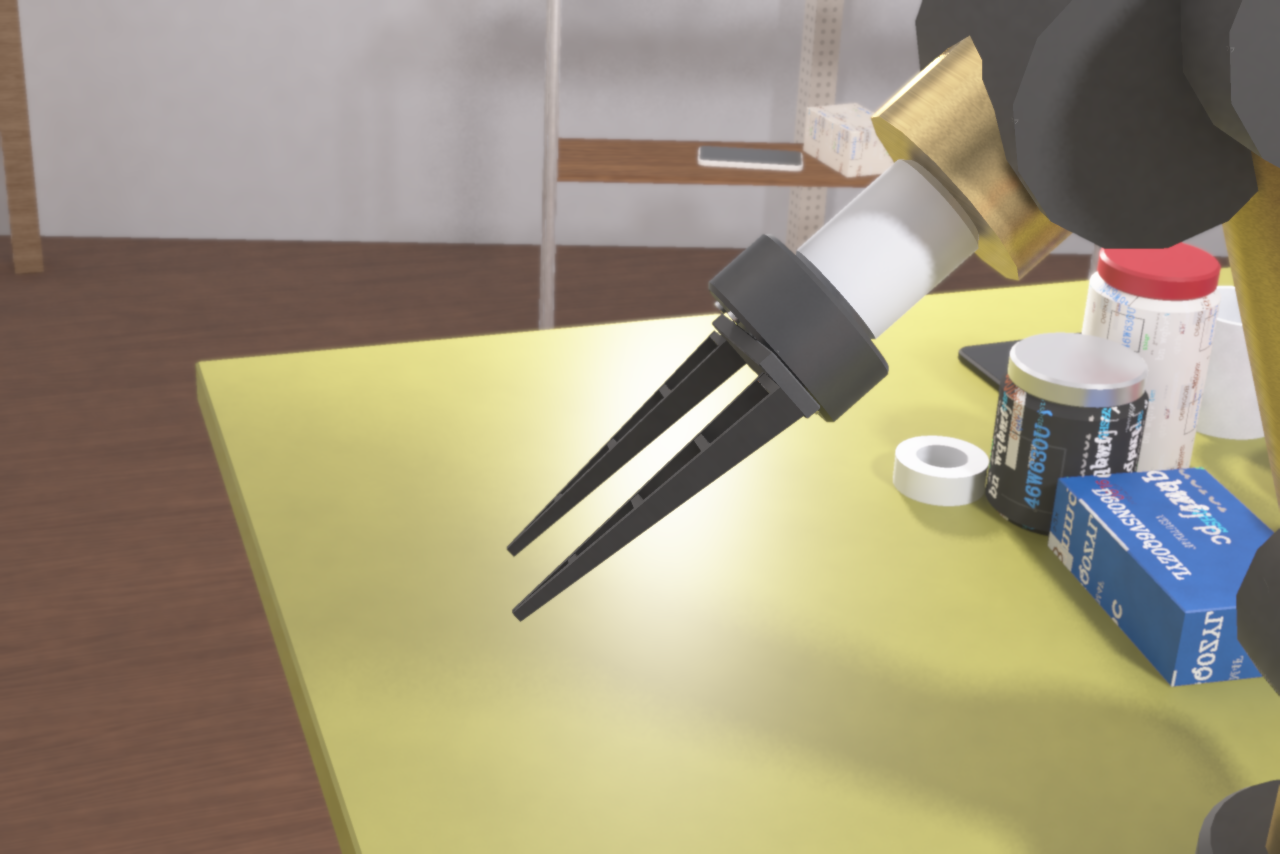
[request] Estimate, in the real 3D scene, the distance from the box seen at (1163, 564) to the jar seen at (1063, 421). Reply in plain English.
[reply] roughly 0.11 m
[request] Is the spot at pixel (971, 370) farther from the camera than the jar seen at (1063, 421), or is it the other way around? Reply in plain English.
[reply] It would be the spot at pixel (971, 370).
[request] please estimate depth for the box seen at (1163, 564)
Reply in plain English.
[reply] Depth: 1.00 m.
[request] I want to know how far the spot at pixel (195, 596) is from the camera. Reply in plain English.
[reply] Its depth is about 2.78 m.
